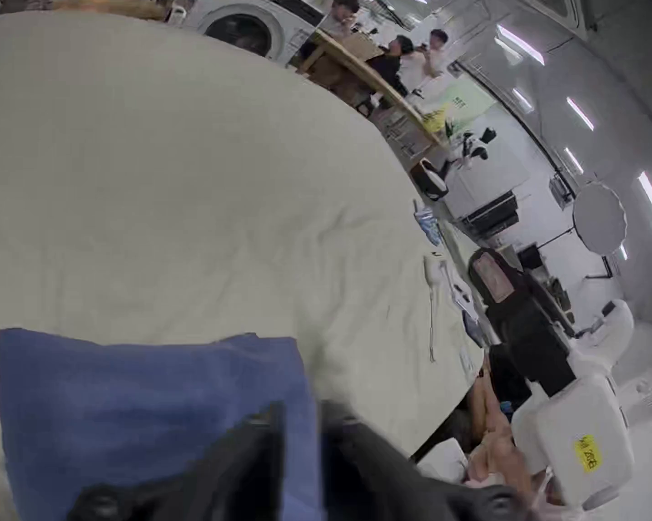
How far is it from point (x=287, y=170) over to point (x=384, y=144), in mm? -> My estimate is 829 mm.
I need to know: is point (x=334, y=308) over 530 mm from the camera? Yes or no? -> No.
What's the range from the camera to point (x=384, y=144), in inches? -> I'd estimate 42.4 in.
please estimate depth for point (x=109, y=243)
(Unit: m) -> Approximately 0.168 m.
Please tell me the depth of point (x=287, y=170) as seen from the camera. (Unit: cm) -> I'd say 41.0 cm.
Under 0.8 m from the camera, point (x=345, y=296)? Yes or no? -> Yes.
